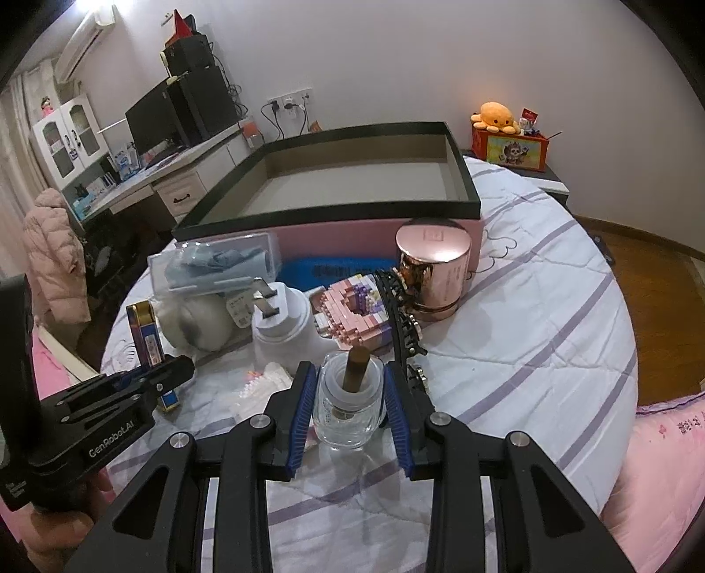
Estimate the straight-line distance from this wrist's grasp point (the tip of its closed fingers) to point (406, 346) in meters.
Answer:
0.038

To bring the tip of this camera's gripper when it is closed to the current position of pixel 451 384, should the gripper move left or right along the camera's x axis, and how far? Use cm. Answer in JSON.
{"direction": "right", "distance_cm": 5.9}

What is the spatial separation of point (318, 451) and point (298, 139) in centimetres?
39.9

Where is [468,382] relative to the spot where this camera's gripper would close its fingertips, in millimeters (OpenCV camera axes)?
(68, 9, 11)

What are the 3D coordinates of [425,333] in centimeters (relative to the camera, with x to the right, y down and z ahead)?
(5.0, 2.0, 16.8)

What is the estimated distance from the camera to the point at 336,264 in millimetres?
203

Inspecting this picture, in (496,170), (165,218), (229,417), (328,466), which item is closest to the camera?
(328,466)

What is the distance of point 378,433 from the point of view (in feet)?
0.438

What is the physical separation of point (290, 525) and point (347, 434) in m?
0.065

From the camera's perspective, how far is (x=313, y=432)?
133mm

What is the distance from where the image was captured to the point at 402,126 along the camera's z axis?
31.1 centimetres

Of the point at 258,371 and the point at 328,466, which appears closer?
the point at 328,466

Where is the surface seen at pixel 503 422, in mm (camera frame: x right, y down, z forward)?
(84, 65, 119)

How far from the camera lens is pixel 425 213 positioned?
0.547ft

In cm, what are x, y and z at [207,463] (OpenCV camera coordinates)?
(-4.1, 4.7, 6.1)

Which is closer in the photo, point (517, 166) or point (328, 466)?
point (328, 466)

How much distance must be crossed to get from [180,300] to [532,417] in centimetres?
24.0

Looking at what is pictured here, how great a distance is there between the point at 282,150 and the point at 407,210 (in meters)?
0.300

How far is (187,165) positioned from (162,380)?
3.570 feet

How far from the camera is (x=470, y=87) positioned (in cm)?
83.5

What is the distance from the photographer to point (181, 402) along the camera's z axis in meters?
0.167

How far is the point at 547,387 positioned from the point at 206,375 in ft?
0.755

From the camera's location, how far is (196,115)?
2.835ft

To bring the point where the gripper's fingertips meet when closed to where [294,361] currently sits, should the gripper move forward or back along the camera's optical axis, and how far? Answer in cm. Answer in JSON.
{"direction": "forward", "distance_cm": 2.5}

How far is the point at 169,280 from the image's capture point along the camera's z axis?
0.162 metres

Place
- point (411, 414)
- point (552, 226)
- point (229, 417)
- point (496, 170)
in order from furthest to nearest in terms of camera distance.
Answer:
1. point (496, 170)
2. point (552, 226)
3. point (229, 417)
4. point (411, 414)
